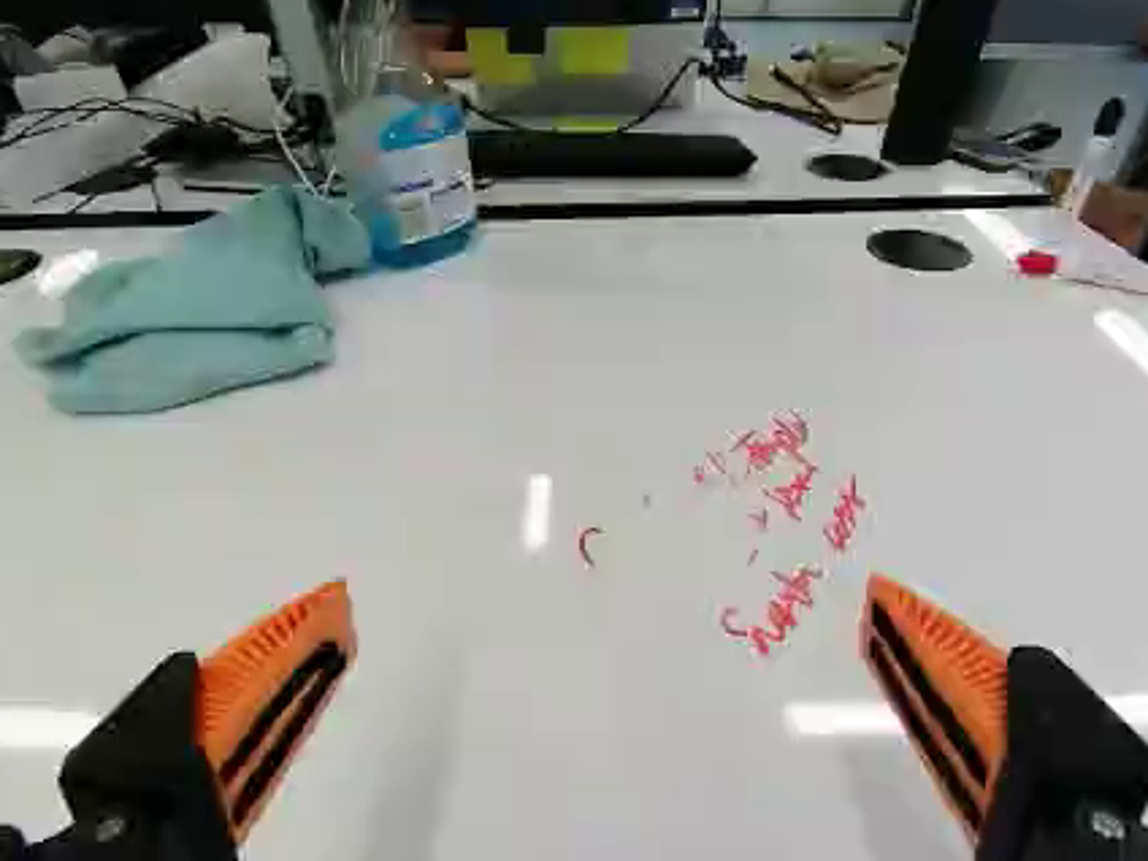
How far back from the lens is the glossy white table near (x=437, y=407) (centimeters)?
That's 39.9 cm.

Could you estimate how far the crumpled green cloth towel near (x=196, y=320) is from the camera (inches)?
Estimated at 16.6 in.

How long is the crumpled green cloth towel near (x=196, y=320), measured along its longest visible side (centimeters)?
That's around 23.8 cm.

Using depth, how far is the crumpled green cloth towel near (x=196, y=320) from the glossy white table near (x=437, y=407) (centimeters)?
My estimate is 17.6 cm.

